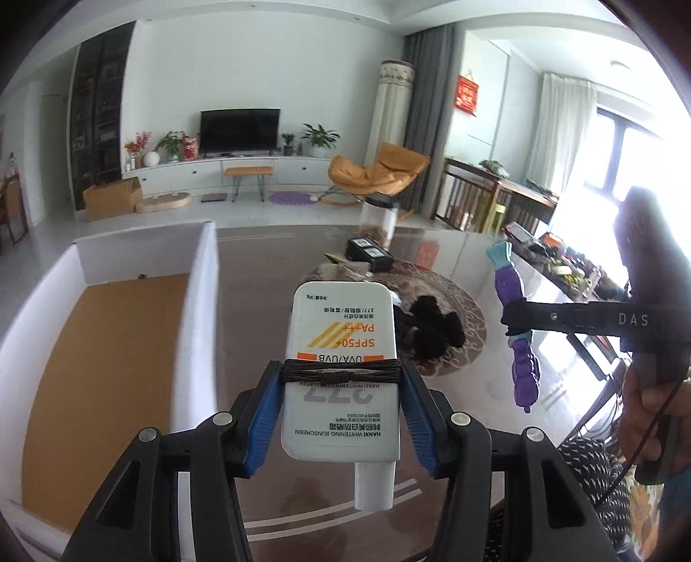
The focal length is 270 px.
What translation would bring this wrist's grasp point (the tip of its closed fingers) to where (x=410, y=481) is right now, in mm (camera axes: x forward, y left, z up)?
(94, -75, -154)

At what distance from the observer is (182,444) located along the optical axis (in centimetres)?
6.4

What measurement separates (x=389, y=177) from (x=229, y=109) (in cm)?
185.8

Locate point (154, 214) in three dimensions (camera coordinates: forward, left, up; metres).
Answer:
(1.997, 1.755, 0.817)

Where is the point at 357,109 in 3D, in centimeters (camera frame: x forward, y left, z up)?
(248.8, -21.2, 219.8)

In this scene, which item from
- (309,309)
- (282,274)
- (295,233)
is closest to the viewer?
(309,309)

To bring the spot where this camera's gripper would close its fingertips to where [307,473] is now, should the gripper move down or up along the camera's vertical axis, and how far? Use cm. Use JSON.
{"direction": "down", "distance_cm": 13.6}

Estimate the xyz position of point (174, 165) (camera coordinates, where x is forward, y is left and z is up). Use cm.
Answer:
(212.7, 170.8, 140.1)

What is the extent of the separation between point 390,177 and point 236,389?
2007 mm

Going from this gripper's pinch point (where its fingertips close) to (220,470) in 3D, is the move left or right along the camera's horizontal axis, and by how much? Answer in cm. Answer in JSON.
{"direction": "left", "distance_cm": 3.0}

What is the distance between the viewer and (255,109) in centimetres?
217.7

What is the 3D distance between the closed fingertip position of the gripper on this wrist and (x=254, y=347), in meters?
0.245

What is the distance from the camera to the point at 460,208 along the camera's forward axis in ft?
7.727

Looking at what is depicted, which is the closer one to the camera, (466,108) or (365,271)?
(365,271)

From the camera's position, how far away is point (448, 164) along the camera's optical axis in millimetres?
2288

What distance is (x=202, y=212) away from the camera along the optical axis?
2.093 meters

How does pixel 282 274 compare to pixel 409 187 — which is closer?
pixel 282 274

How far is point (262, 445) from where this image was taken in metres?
0.077

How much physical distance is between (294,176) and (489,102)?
2.419m

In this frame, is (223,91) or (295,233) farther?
(223,91)

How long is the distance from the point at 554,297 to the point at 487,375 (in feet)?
1.701

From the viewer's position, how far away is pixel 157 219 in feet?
6.301

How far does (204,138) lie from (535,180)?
3.959m

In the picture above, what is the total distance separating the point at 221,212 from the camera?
2112mm

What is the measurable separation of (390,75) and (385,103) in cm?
35.3

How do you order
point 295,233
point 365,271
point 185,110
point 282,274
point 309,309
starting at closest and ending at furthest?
point 309,309 → point 365,271 → point 282,274 → point 295,233 → point 185,110

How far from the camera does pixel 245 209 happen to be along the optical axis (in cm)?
220.3
